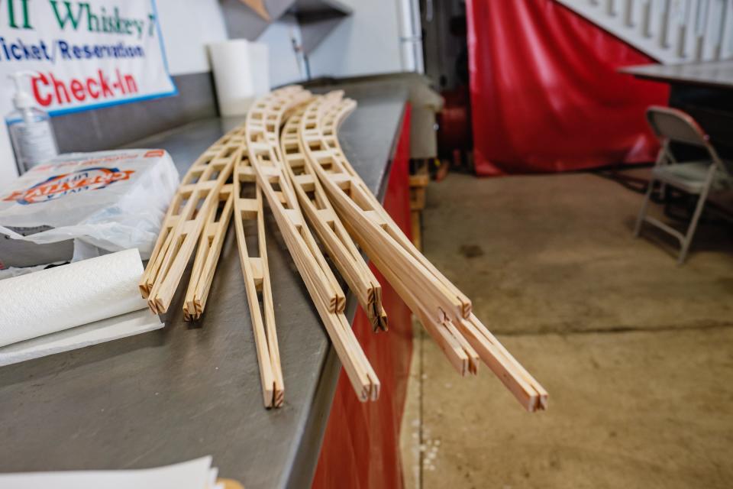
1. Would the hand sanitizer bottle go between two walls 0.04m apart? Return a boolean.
false
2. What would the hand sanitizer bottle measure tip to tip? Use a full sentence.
Physically, the hand sanitizer bottle is about 0.20m in length.
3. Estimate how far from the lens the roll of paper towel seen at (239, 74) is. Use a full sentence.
The roll of paper towel seen at (239, 74) lies at roughly 2.32m from the camera.
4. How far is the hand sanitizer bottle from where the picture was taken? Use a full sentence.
The distance between the camera and the hand sanitizer bottle comes out to 1.36m.
